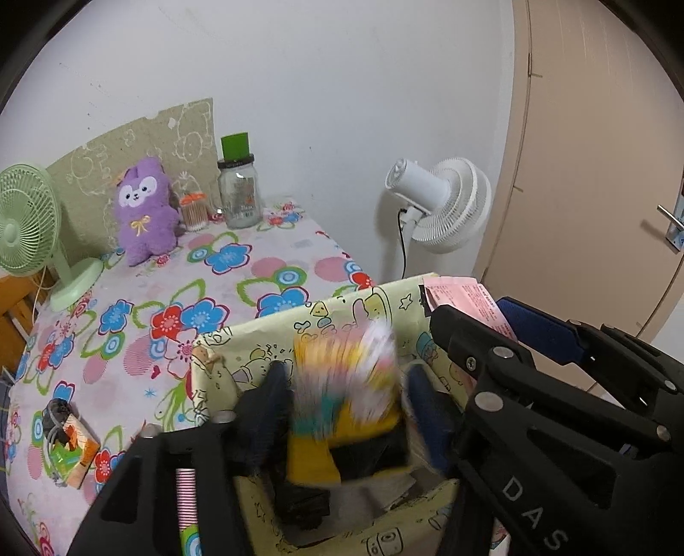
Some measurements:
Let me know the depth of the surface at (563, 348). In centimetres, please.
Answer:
About 8.8 cm.
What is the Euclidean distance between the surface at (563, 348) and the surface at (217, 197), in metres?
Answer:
About 0.669 m.
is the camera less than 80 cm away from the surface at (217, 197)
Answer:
Yes.
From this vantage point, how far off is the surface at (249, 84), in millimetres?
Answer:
About 413 mm.
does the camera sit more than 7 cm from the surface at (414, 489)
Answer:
Yes.
